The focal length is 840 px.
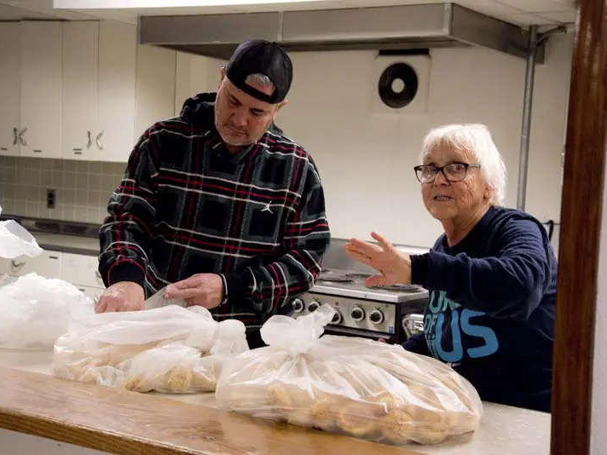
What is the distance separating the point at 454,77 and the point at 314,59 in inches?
30.9

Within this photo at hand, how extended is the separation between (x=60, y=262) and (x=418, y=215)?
197 cm

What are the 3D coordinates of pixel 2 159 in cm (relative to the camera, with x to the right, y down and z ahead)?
(-203, -46, 564)

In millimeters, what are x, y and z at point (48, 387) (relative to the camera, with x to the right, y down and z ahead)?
(-452, 283, 1486)

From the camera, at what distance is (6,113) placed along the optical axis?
5.10m

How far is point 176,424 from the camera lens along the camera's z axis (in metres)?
1.30

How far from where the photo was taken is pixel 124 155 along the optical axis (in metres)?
4.71

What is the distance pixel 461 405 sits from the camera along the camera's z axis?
131 centimetres

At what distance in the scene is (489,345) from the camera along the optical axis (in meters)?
1.71

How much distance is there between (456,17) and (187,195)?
1540 millimetres

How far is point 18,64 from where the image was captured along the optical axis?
5.04 metres

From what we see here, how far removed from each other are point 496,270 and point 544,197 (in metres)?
2.46

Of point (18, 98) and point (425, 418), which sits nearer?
point (425, 418)

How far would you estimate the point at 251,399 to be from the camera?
1343 millimetres

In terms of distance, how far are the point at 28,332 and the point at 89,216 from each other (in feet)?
11.7

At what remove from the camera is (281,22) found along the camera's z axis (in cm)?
353

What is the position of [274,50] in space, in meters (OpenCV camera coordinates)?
(-0.07, -0.42, 1.98)

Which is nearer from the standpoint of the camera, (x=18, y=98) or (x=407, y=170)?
(x=407, y=170)

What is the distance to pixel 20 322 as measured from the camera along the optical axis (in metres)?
1.78

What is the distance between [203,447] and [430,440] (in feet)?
1.15

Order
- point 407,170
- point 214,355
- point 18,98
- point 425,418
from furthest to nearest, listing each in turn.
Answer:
point 18,98 > point 407,170 > point 214,355 > point 425,418

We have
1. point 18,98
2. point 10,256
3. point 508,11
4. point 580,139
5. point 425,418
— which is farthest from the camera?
point 18,98
